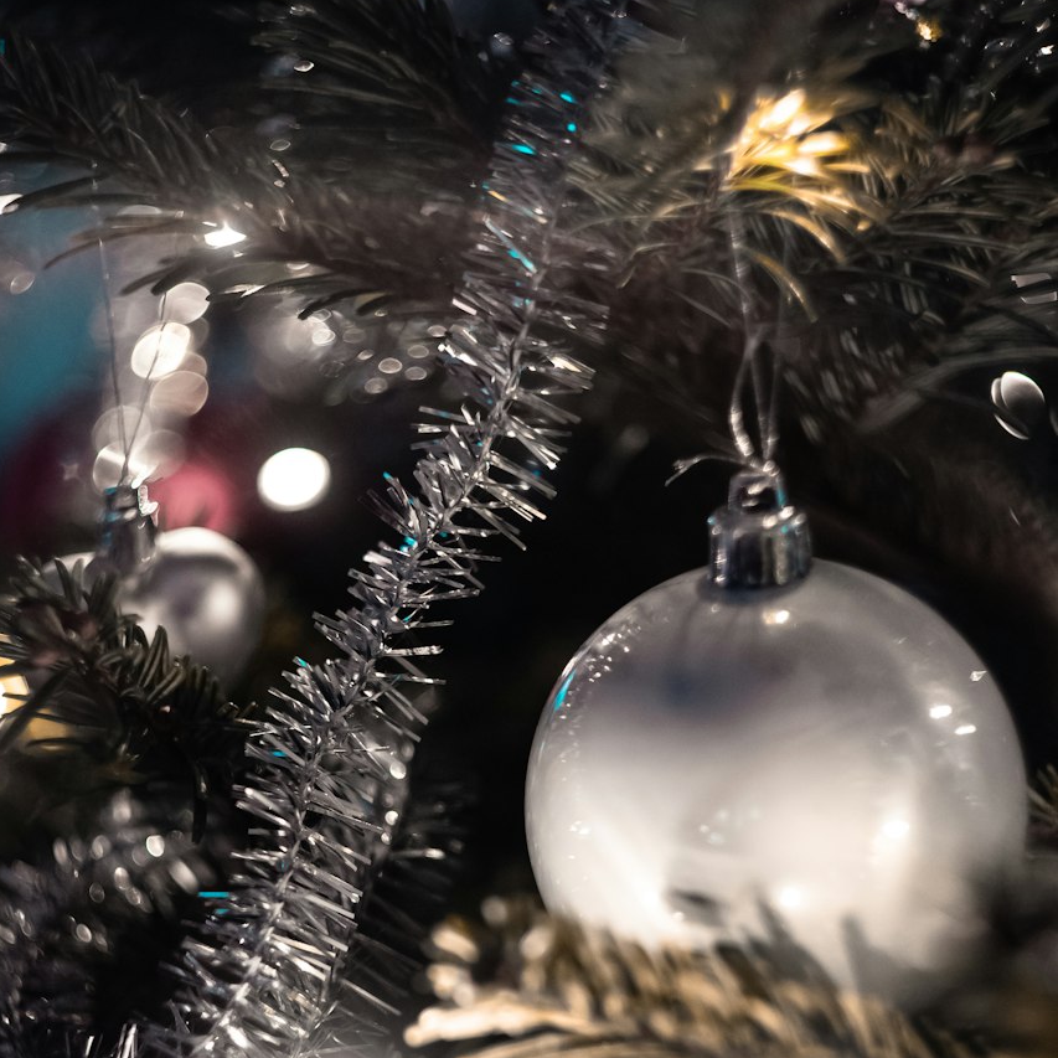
Need to know how much deeper point x=52, y=593 is than the blurred silver bauble at x=778, y=764.
=> 51 mm
Need to know how much deeper point x=285, y=1033 is than the pine branch at x=664, y=1033.
=> 60 mm
What's the z-distance of point x=974, y=857 from the camera?
=> 221 mm
What distance separates point x=853, y=826 from the camera?
=> 218 mm
If you stretched a string from the pine branch at x=664, y=1033 straight to the blurred silver bauble at x=778, y=764, how long would it be?
=> 44 mm
